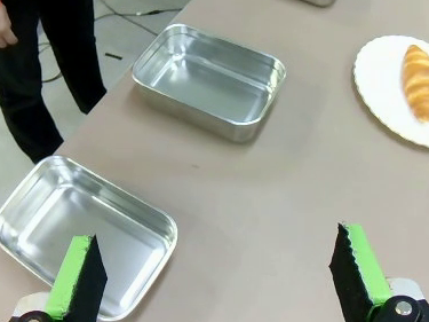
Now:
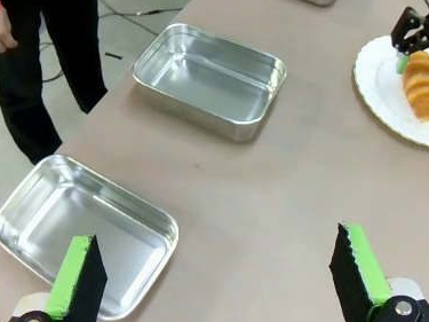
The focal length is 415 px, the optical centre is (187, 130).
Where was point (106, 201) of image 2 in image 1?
[106, 202]
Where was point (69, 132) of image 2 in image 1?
[69, 132]
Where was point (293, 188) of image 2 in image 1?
[292, 189]
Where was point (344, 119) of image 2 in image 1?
[344, 120]
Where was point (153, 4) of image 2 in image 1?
[153, 4]
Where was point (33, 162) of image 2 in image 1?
[34, 161]
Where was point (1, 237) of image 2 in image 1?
[0, 238]
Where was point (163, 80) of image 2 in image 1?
[162, 81]
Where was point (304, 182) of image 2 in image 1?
[303, 183]
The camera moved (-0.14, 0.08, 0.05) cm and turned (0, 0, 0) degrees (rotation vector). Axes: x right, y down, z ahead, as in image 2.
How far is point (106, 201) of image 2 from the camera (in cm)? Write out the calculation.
Match in image 1: (106, 202)
Lens distortion: small
Without the rotation = (106, 202) rotated by (0, 0, 0) degrees = (106, 202)
Shift in y = 202 - 201 = 1 px, too small to triangulate
Depth by eye ~ 47.4 cm
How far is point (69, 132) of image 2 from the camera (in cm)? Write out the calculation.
Match in image 1: (69, 132)
Lens distortion: small
Without the rotation = (69, 132) rotated by (0, 0, 0) degrees = (69, 132)
Shift in x = 69 - 69 = 0 px, too small to triangulate
Depth by eye ~ 161.1 cm
